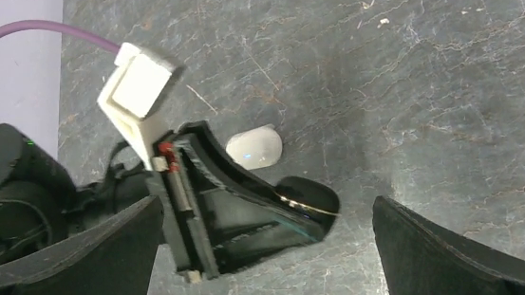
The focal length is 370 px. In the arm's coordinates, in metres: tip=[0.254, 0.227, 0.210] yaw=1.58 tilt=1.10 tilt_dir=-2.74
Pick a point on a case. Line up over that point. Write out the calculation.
Case: pixel (265, 202)
Where the gripper would land: (410, 198)
Gap right in the picture ~ -0.065 m
Gap up in the picture ~ -0.001 m
Picture right, in the arm's axes = (cos(yaw), sin(yaw)) = (cos(1.58), sin(1.58)) = (-0.009, 1.000)
Picture up, in the arm's axes = (-sin(yaw), cos(yaw)) = (-1.000, -0.009)
Move = gap right * picture right + gap up * picture up = -0.065 * (-0.009, 1.000) + (-0.001) * (-1.000, -0.009) = (0.002, -0.065) m
Goal = tip + move = (0.254, 0.227) + (0.002, -0.065) = (0.256, 0.162) m
Distance to move = sqrt(0.002**2 + (-0.065)**2) = 0.065 m
Lined up before moving (within 0.02 m)? 0.065 >= 0.02, so no
